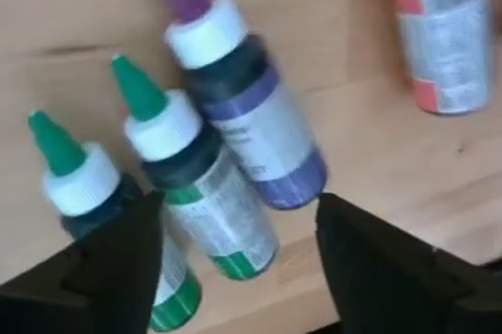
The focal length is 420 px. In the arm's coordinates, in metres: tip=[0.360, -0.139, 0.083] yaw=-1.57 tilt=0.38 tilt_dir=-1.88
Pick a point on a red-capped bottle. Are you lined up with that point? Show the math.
Red-capped bottle: at (443, 15)
Going straight down, the gripper lands at: (171, 122)
Offset right in the image ≈ 0.122 m
Offset up in the image ≈ 0.033 m
Image right, in the arm's axes = (cos(yaw), sin(yaw)) = (cos(-1.57), sin(-1.57)) = (0.001, -1.000)
Image up, in the arm's axes = (-sin(yaw), cos(yaw)) = (1.000, 0.001)
Move = offset right × image right + offset up × image up = 0.122 × (0.001, -1.000) + 0.033 × (1.000, 0.001) = (0.033, -0.122) m
New position = tip + move = (0.360, -0.139) + (0.033, -0.122) = (0.393, -0.261) m
Distance to move = √(0.033² + (-0.122)²) = 0.126 m
Lined up (within 0.02 m)? 0.126 ≥ 0.02, so no
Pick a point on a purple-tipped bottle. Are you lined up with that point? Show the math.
Purple-tipped bottle: at (241, 106)
Going straight down, the gripper lands at: (171, 122)
Offset right in the image ≈ 0.027 m
Offset up in the image ≈ 0.004 m
Image right, in the arm's axes = (cos(yaw), sin(yaw)) = (cos(-1.57), sin(-1.57)) = (0.001, -1.000)
Image up, in the arm's axes = (-sin(yaw), cos(yaw)) = (1.000, 0.001)
Move = offset right × image right + offset up × image up = 0.027 × (0.001, -1.000) + 0.004 × (1.000, 0.001) = (0.004, -0.027) m
New position = tip + move = (0.360, -0.139) + (0.004, -0.027) = (0.364, -0.166) m
Distance to move = √(0.004² + (-0.027)²) = 0.027 m
Lined up (within 0.02 m)? 0.027 ≥ 0.02, so no
